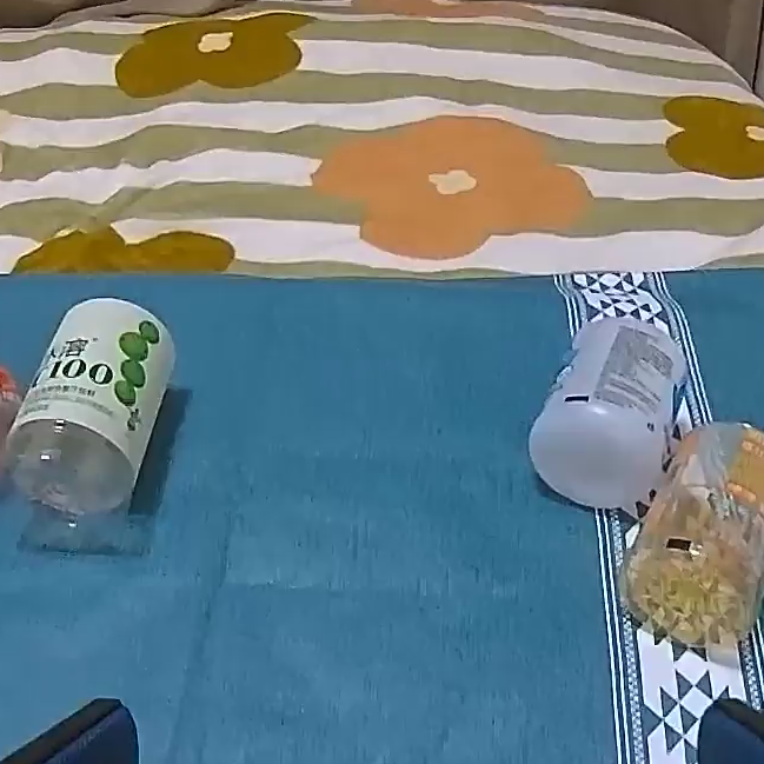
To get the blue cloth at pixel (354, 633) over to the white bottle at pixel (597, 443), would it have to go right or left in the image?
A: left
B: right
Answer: B
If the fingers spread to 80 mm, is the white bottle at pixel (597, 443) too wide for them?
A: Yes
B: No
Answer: B
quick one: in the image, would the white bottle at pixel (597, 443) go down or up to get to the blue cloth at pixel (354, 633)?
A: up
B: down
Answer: B
